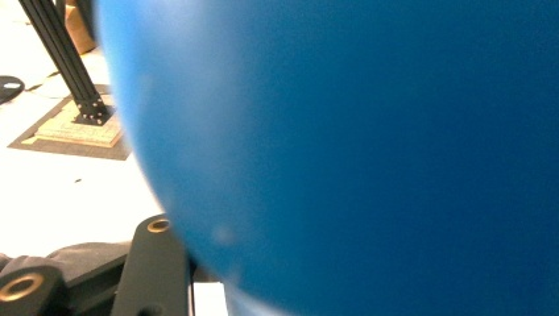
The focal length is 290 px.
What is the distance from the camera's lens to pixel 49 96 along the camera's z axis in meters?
1.808

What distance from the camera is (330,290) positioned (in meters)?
0.061

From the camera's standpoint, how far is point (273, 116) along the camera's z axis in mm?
53

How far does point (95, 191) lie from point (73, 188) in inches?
4.17

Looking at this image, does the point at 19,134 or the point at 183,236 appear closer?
the point at 183,236

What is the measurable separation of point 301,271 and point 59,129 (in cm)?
194.6

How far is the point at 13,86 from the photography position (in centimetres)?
184.8

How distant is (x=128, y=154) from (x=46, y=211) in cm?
41.1

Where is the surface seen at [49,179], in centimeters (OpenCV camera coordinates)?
(-105.4, 10.2, 130.4)

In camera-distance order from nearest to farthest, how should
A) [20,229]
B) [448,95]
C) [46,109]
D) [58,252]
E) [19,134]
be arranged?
[448,95] < [58,252] < [20,229] < [19,134] < [46,109]

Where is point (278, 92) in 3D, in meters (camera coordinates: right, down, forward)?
(0.000, -0.012, 0.052)

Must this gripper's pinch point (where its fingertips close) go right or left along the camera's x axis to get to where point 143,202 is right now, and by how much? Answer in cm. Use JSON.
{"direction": "left", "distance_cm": 60.0}

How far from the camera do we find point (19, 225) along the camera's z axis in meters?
1.127

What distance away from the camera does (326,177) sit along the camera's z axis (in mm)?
54

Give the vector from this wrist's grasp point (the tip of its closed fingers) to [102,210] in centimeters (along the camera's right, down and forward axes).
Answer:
(-75.3, 21.5, 108.6)

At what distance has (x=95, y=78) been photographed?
2.104 meters

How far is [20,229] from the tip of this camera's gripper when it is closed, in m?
1.458

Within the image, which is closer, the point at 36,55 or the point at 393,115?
the point at 393,115

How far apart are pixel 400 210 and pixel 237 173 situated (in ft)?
0.105

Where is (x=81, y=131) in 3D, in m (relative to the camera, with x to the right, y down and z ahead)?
(-1.089, -0.146, 1.565)

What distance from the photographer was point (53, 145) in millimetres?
1475

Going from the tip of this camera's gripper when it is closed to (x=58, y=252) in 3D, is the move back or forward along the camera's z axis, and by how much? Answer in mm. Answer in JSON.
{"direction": "forward", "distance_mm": 277}

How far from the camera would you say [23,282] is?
6.5 cm

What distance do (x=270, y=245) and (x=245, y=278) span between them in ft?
0.049

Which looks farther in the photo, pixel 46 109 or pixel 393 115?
pixel 46 109

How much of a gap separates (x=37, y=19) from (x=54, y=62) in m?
0.221

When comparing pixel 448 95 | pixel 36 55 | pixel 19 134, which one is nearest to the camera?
pixel 448 95
